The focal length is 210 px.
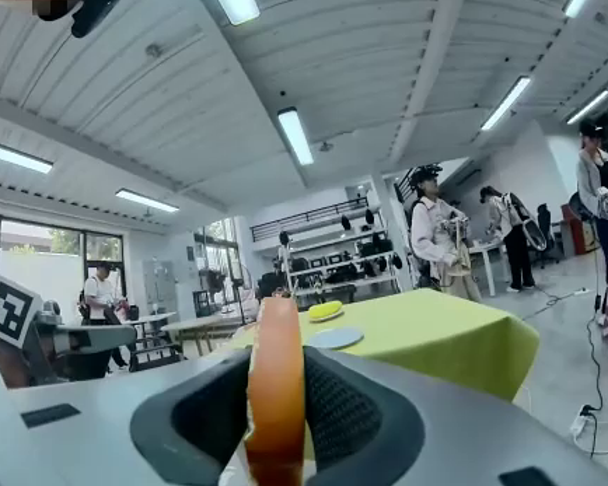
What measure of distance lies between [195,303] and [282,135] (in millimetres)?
4728

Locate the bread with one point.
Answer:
(273, 405)

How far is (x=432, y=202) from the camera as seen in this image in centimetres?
151.8

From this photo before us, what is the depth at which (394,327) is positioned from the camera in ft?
1.897

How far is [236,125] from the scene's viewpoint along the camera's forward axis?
237.1 cm

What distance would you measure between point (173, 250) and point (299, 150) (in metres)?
4.287

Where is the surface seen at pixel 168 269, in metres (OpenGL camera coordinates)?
(-3.204, -0.642, -4.412)

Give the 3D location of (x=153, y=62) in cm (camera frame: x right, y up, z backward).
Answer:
(-125.5, 159.3, -122.1)

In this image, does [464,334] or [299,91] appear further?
[299,91]

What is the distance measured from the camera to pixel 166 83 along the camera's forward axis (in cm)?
147.9

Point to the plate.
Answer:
(336, 339)

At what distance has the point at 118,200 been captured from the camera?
3087 millimetres

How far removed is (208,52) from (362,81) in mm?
1721

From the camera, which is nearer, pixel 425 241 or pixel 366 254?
pixel 425 241

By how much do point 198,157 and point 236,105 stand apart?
43.97 inches

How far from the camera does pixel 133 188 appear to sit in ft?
9.339

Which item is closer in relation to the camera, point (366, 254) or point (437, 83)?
point (437, 83)

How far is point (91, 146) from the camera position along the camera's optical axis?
166.2 centimetres

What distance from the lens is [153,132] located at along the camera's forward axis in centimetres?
200.4
